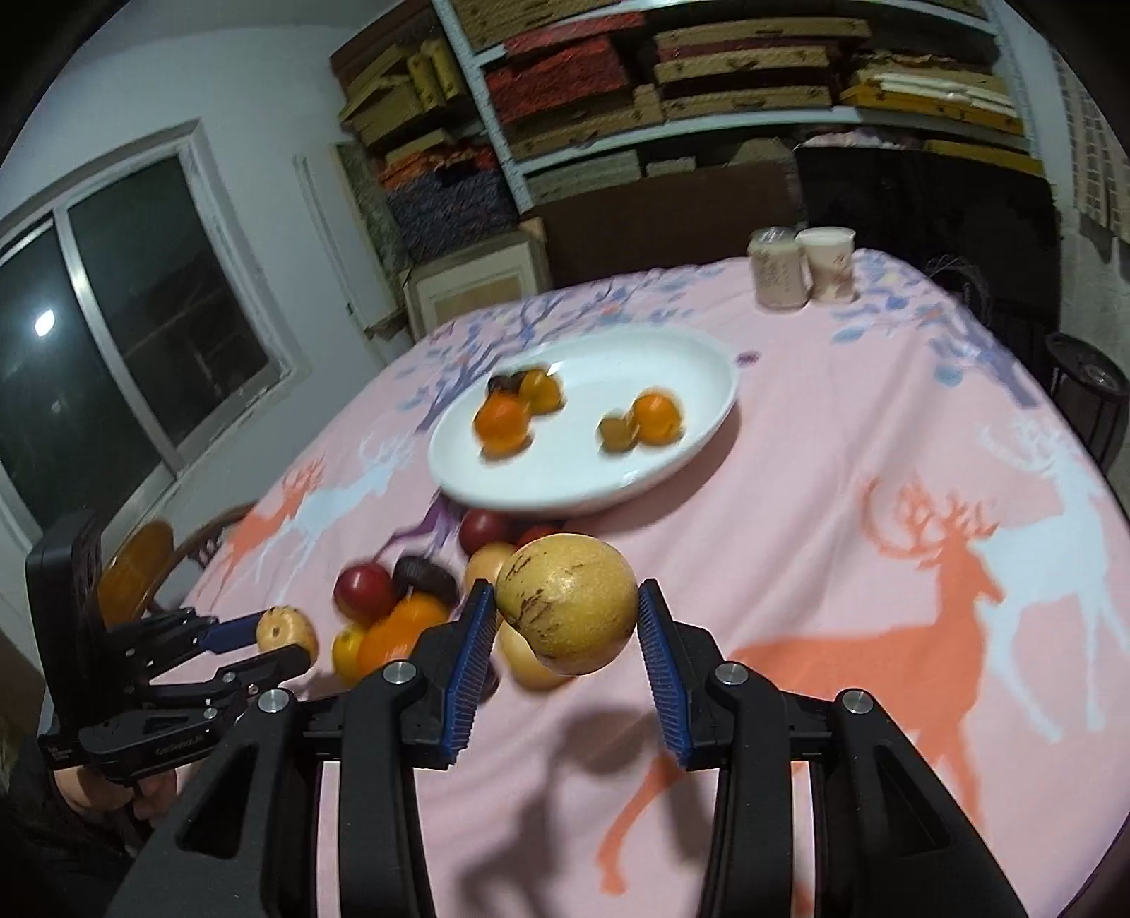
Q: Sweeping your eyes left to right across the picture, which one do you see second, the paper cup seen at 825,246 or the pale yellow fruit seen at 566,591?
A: the paper cup
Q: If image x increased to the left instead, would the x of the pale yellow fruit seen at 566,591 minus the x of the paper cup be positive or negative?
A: positive
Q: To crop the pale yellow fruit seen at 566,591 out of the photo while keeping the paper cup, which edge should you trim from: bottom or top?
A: bottom
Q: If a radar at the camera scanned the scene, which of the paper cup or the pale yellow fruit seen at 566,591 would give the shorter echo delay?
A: the pale yellow fruit
